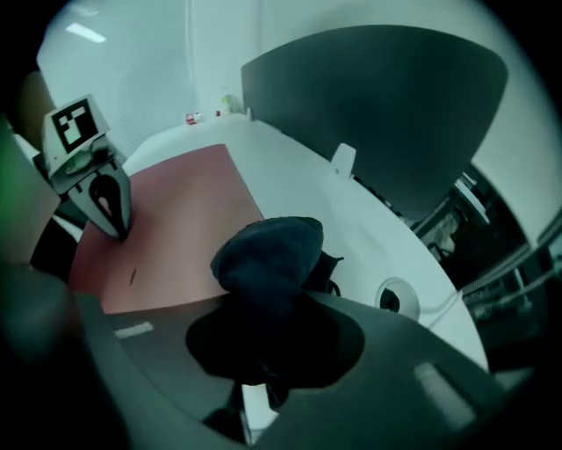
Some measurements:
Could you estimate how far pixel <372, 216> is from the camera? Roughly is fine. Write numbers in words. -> One hundred sixty-four millimetres.
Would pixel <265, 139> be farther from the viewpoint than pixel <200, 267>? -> Yes.
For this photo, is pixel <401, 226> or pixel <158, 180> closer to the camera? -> Pixel <401, 226>.
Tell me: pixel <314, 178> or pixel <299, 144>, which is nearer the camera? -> Pixel <314, 178>.
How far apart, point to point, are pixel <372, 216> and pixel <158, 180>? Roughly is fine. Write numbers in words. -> Four hundred seven millimetres.
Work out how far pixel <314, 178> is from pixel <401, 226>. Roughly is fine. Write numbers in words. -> One hundred fifty-four millimetres.
